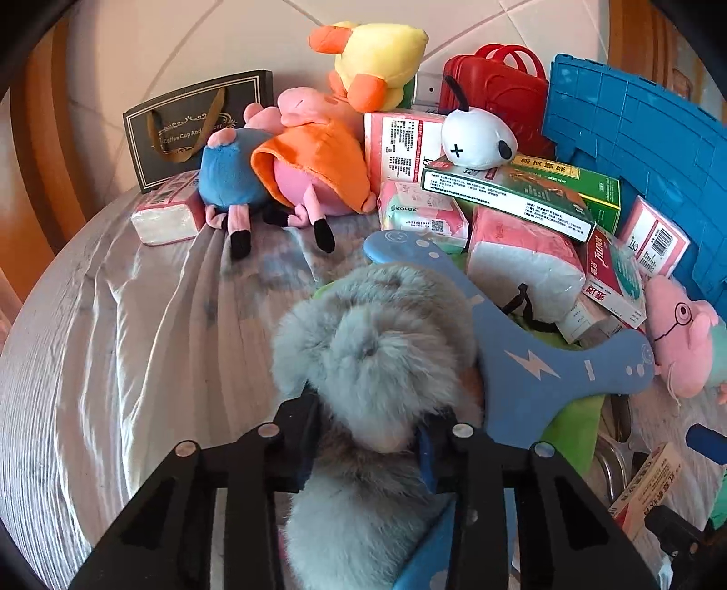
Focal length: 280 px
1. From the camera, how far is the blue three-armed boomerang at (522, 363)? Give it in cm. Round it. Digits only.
13
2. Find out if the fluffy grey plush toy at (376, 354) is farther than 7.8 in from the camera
No.
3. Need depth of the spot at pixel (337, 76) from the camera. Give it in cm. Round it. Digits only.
25
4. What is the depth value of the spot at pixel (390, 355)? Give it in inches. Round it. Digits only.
4
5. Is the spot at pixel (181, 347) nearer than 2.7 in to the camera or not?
No.
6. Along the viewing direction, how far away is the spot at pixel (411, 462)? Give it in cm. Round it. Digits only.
8
